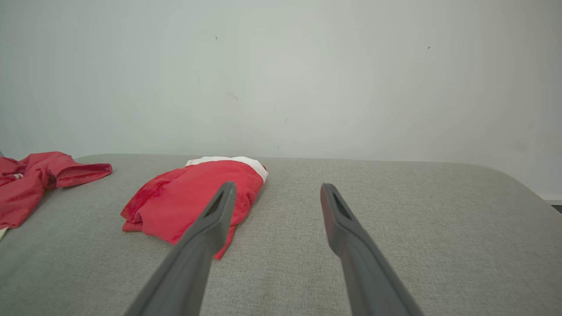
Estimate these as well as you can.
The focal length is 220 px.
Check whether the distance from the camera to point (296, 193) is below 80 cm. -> Yes
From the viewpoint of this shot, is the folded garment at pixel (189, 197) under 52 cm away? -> Yes
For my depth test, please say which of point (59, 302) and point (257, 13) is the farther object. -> Point (257, 13)
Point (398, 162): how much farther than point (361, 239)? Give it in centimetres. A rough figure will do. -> 36 cm
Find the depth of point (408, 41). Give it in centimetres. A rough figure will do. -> 52 cm
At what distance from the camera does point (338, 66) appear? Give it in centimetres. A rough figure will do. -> 57 cm
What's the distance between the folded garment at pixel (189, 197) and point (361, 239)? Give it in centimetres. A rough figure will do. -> 25 cm
